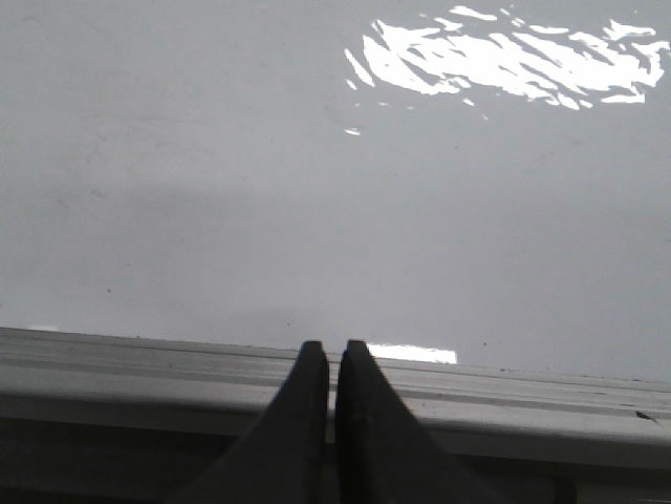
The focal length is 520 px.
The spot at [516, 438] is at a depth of 17.2 centimetres.
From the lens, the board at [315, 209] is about 18.1 centimetres away.
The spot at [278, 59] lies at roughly 18.8 centimetres from the camera.
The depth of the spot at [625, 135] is 18.7 centimetres.
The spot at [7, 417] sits 17.0 centimetres from the camera.
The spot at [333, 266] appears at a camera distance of 17.9 centimetres.
